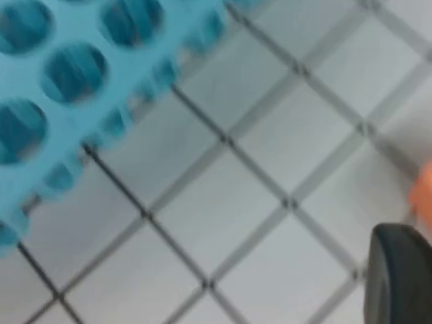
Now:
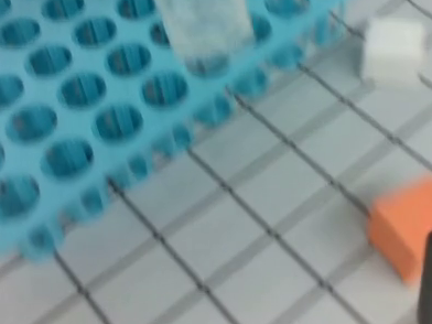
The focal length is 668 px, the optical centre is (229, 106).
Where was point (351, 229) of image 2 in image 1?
[390, 192]
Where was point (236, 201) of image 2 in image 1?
[240, 158]
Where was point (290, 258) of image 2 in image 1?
[315, 233]
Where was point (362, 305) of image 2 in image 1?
hidden
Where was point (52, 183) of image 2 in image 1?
out of view
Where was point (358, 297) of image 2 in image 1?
hidden
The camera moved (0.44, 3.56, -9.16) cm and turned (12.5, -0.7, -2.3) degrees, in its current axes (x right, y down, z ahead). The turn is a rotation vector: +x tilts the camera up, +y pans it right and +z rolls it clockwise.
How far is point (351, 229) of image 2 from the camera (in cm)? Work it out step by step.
In image 1: (390, 192)
Lens distortion: small
With the camera's turn undone = (390, 192) rotated by (-12.5, 0.7, 2.3) degrees = (401, 355)
Disparity in y = 355 - 229 = 126 px
Pixels from centre = 355 - 106 = 249 px
Depth = (focal length * move down - pixels from centre * move ahead) / disparity = (668 * 3.56 - 249 * (-9.16)) / 126 = (2378.08 - (-2280.84)) / 126 = 4658.92 / 126 = 37.0 cm
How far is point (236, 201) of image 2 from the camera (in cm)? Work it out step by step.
In image 1: (240, 158)
Lens distortion: small
With the camera's turn undone = (240, 158) rotated by (-12.5, 0.7, 2.3) degrees = (244, 310)
Disparity in y = 310 - 201 = 109 px
Pixels from centre = 310 - 106 = 204 px
Depth = (focal length * move down - pixels from centre * move ahead) / disparity = (668 * 3.56 - 204 * (-9.16)) / 109 = (2378.08 - (-1868.64)) / 109 = 4246.72 / 109 = 39.0 cm
